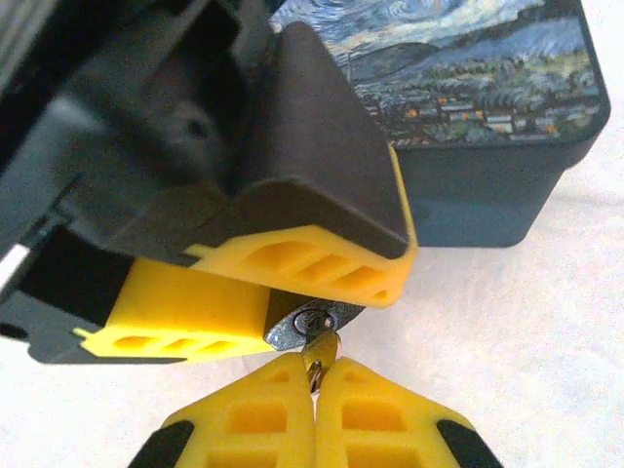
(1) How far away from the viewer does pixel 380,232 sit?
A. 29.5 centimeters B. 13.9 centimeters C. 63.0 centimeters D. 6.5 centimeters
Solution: D
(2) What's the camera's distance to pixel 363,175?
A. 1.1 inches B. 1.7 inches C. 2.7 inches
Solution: C
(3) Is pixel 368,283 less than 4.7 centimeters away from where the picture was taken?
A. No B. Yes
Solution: A
